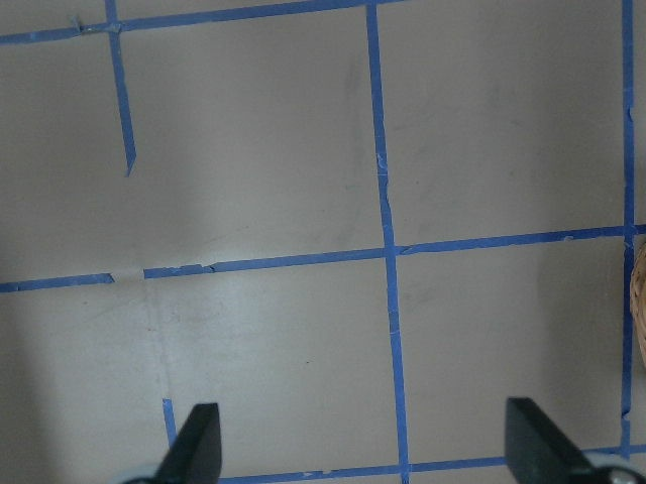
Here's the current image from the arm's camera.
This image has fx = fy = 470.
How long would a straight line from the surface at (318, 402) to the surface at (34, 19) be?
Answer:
0.465 m
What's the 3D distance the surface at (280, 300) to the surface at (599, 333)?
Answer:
0.328 m
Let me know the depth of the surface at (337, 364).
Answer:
0.487 m
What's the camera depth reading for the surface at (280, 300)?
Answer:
0.477 m
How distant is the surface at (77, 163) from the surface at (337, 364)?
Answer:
0.327 m
